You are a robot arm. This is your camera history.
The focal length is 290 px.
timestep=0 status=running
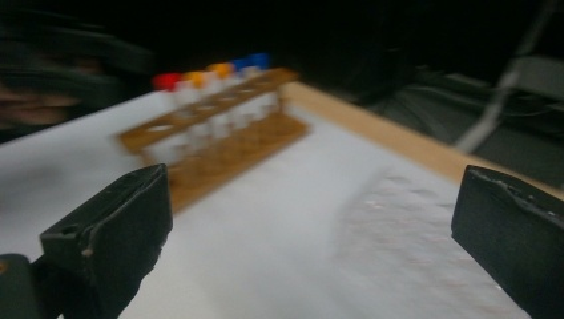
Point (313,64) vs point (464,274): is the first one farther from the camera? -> yes
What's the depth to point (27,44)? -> Maybe 23.4 cm.
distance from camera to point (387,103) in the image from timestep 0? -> Approximately 174.3 cm.
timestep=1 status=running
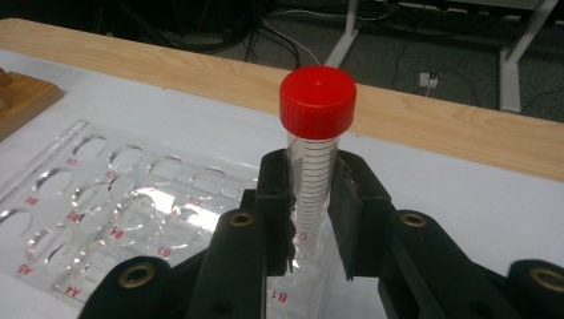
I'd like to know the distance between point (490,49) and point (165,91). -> 167.8 cm or so.
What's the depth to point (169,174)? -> Its depth is about 14.0 cm.
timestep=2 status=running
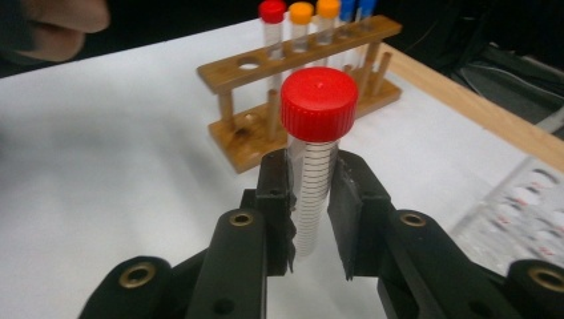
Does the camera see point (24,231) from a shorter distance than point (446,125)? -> yes
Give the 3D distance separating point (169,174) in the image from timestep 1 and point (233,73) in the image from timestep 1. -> It's about 23.4 cm.
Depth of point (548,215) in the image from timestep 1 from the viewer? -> Roughly 19.3 cm from the viewpoint.
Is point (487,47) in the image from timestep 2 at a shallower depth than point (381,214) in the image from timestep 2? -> no
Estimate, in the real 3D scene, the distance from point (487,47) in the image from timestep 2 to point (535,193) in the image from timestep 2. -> Approximately 210.7 cm.
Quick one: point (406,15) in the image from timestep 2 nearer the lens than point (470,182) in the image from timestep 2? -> no
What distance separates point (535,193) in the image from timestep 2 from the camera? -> Approximately 19.6 cm.
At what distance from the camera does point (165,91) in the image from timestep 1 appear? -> Roughly 29.6 cm.
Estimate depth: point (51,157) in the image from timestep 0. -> About 40.7 cm.
